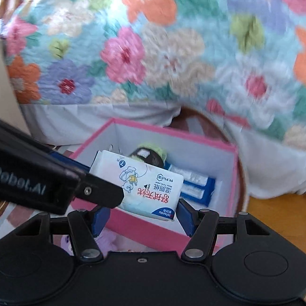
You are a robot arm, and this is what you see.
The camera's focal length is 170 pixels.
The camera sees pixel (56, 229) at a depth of 75 millimetres.
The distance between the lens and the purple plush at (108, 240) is 268 millimetres.
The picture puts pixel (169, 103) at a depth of 418 millimetres.
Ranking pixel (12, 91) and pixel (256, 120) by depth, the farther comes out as pixel (12, 91).
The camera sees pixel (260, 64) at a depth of 214 millimetres.
